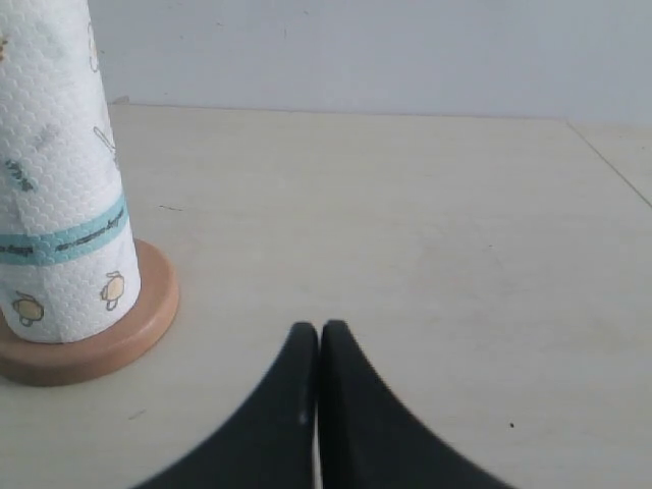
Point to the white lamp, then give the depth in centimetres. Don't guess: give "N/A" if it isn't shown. N/A
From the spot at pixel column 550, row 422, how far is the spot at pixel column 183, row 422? 21.3 cm
